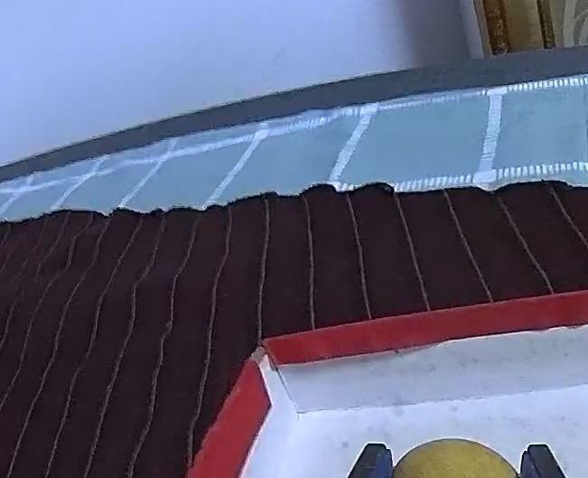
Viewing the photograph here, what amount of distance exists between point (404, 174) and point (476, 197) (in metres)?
0.066

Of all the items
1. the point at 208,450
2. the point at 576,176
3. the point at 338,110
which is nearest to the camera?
the point at 208,450

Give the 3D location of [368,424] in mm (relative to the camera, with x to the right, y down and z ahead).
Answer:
(24, 62, 222)

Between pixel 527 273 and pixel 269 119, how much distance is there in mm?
321

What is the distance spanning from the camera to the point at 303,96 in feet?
1.860

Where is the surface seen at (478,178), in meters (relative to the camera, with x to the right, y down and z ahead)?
(0.099, -0.034, 0.358)

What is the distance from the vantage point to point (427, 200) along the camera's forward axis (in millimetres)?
341

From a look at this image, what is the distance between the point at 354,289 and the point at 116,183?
0.979 feet

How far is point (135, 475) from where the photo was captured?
0.245 m

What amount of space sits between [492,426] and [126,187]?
387 mm

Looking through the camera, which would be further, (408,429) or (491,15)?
(491,15)

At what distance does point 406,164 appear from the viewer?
15.47 inches

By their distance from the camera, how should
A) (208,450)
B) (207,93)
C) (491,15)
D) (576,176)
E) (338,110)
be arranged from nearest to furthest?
(208,450) → (576,176) → (338,110) → (491,15) → (207,93)

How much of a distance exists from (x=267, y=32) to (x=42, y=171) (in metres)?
0.327

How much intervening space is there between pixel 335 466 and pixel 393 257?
0.122 meters

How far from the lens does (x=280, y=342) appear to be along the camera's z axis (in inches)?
8.82

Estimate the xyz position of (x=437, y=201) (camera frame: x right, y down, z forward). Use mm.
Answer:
(72, -19, 337)

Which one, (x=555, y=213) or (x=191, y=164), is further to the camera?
(x=191, y=164)

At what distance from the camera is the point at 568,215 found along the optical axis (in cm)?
29.1

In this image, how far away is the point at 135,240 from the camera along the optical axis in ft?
1.375

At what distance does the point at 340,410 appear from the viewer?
0.230 metres

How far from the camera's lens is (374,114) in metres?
0.469

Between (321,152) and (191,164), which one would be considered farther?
(191,164)
